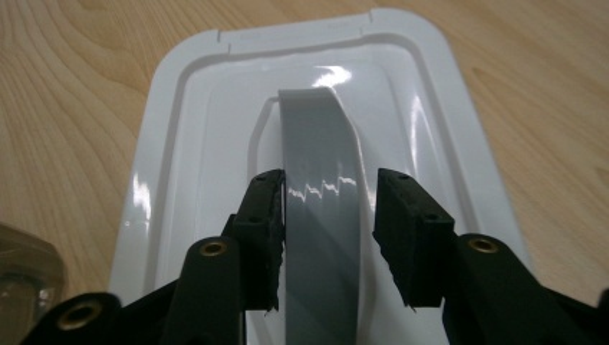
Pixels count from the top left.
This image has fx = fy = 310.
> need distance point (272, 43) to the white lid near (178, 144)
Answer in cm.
Around 8.0 centimetres.
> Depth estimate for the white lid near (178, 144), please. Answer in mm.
It's about 161 millimetres away.
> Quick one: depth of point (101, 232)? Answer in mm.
About 153 millimetres.
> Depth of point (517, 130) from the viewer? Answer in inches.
Roughly 6.1 inches.
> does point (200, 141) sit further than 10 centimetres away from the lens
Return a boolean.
True
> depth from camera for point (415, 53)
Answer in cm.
I'd estimate 17.1 centimetres.
